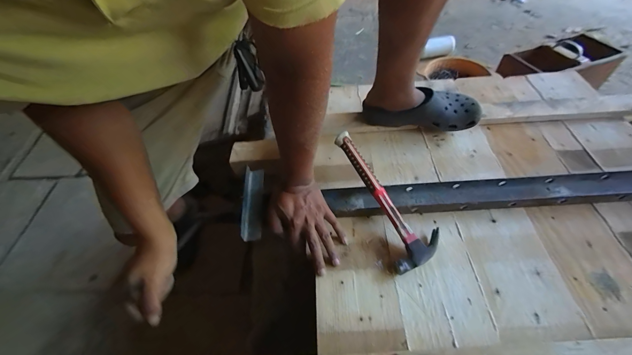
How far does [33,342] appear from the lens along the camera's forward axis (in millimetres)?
861

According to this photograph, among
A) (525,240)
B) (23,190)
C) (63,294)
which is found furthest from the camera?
(23,190)

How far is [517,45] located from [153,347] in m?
1.795

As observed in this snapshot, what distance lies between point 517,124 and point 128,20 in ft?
2.530

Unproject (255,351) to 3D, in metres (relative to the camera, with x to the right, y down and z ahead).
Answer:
(-0.124, 0.358, 0.572)

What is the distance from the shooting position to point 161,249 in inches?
15.32

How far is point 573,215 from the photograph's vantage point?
51.8 cm

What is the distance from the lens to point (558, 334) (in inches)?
15.82

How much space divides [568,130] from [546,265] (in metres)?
0.376

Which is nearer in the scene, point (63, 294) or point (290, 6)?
point (290, 6)

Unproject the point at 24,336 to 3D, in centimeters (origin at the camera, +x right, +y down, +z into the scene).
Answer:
(-91.1, 49.7, 87.0)

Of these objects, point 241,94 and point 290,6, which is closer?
point 290,6

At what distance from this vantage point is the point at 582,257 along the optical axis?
473 millimetres

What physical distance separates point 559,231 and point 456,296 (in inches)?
9.49

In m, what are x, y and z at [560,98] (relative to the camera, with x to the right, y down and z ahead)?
(0.613, -0.199, 0.700)

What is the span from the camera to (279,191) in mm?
493

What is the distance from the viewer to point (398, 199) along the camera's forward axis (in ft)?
1.774

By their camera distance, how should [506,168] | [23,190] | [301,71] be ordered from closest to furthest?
[301,71] → [506,168] → [23,190]

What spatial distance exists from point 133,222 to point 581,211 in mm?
764

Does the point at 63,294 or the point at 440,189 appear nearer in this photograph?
the point at 440,189

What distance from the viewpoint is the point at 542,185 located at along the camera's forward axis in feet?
1.790

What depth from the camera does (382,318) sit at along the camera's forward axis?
0.429 metres

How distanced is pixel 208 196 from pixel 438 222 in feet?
2.851
